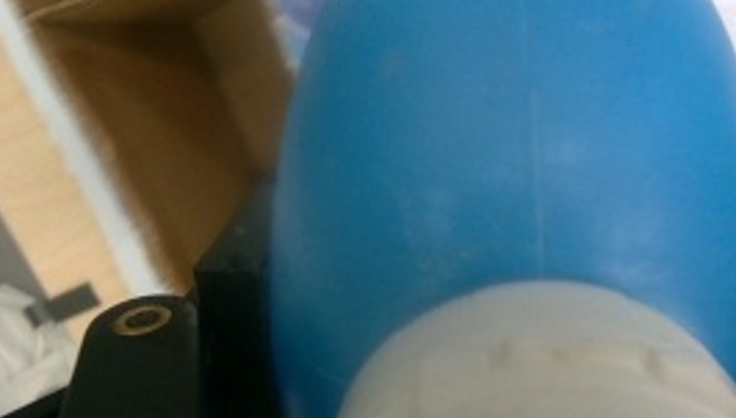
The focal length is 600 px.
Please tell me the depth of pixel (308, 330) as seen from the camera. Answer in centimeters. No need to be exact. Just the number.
7
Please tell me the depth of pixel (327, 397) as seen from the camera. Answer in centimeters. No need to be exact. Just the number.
7
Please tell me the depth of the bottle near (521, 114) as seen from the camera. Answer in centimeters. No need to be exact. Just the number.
7
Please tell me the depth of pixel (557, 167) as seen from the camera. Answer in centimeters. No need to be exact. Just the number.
6
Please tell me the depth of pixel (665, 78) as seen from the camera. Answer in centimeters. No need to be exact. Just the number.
7
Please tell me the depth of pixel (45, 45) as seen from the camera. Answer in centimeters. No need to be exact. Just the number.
26
